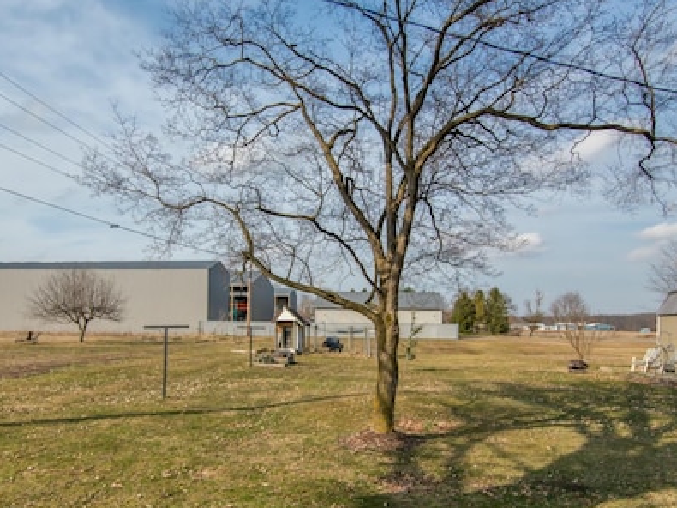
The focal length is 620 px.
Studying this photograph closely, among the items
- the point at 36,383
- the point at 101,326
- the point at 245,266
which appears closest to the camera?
the point at 245,266

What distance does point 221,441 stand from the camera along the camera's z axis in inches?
321

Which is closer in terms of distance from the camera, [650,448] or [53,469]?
[53,469]

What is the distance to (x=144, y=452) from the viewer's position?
7.44 m

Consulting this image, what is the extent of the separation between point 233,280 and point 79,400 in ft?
13.4

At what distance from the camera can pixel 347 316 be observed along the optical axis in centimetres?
7263

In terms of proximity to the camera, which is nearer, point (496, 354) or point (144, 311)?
point (496, 354)

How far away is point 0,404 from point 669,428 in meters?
11.6

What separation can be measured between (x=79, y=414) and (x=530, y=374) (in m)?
13.6

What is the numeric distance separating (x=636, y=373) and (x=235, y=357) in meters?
14.4

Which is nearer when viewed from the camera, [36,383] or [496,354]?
[36,383]

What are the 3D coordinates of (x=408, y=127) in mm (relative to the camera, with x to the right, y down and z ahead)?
(942, -1707, 8639)

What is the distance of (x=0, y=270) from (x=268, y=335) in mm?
28685

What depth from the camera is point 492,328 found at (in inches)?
2807

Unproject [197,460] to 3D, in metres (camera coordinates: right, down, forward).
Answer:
(-1.67, 2.45, 7.11)

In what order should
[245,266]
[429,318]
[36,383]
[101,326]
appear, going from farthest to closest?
[429,318] → [101,326] → [36,383] → [245,266]

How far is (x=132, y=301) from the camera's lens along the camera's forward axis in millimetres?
56687

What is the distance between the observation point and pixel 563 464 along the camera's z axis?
24.3ft

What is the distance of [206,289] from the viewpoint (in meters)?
55.3

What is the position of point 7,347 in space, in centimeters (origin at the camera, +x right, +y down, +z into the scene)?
(-1764, 500, 3166)

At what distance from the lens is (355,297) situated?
58.4 metres

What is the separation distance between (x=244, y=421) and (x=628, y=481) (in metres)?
5.48

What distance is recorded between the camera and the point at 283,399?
40.3ft
